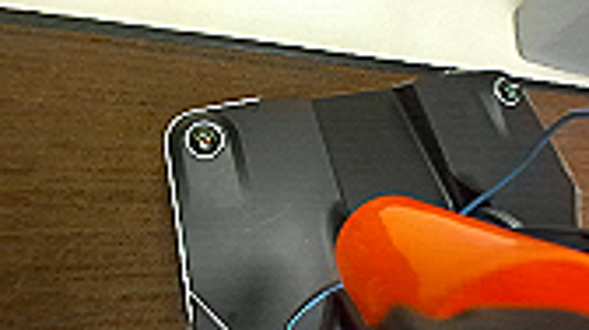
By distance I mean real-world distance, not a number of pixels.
How distant is point (229, 184) from point (229, 149)?
About 5.1 cm
What depth would a depth sensor at the camera report for point (219, 191)?
About 42.6 cm
how much deeper in the frame is point (439, 173) than point (432, 286)
About 40.0 cm
